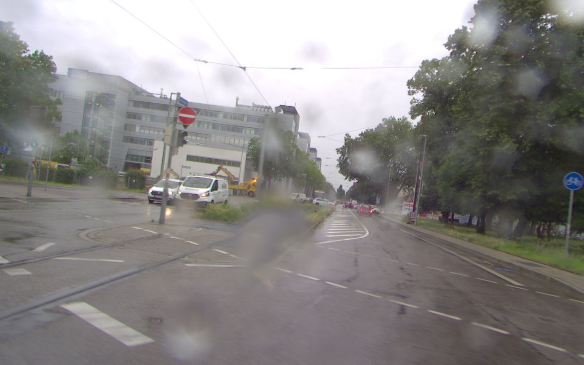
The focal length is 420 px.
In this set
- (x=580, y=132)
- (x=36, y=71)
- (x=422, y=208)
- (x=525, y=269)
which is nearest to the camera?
(x=525, y=269)

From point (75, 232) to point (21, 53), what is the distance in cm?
4599

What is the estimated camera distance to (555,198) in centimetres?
3010

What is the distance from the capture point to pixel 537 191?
3054cm

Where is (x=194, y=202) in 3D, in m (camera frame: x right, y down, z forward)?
(-5.12, 1.05, 22.75)

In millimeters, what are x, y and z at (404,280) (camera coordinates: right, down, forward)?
(2417, 2040, 8690)

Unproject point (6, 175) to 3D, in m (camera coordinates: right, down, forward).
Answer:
(-27.92, -0.61, 44.19)

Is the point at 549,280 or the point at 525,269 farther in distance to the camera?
the point at 525,269

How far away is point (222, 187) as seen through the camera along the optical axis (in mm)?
25756

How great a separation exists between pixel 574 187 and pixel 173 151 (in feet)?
45.8

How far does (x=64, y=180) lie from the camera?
1727 inches

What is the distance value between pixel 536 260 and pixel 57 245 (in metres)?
15.5

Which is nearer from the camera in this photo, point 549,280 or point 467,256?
point 549,280

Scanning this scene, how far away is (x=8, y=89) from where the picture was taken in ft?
157

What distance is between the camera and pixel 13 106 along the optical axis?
155 ft

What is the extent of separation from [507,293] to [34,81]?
173 feet

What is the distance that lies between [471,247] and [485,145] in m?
13.8

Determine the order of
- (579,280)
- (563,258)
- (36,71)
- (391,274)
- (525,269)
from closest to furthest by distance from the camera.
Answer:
(391,274)
(579,280)
(525,269)
(563,258)
(36,71)

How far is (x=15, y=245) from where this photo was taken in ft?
25.4

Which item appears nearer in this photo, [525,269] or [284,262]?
[284,262]

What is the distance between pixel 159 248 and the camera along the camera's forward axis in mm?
9130

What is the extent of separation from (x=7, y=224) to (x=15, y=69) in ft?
149

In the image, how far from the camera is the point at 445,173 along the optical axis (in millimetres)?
38168
